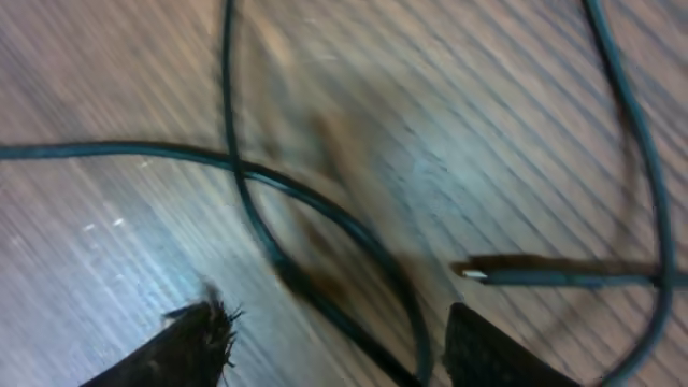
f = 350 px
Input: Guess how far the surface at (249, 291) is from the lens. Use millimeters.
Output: 123 millimeters.
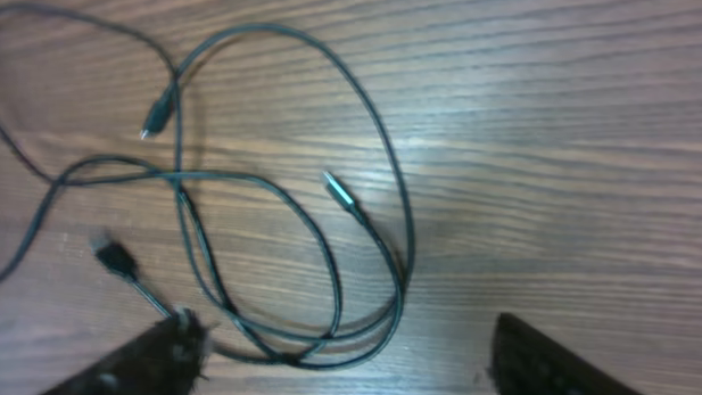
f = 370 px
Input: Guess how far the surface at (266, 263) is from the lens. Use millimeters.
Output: 269 millimeters.
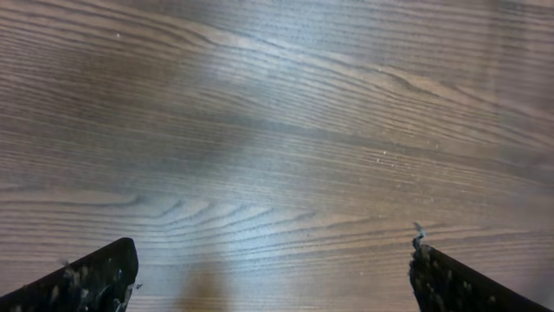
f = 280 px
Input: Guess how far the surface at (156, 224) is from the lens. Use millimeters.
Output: 278 millimeters.
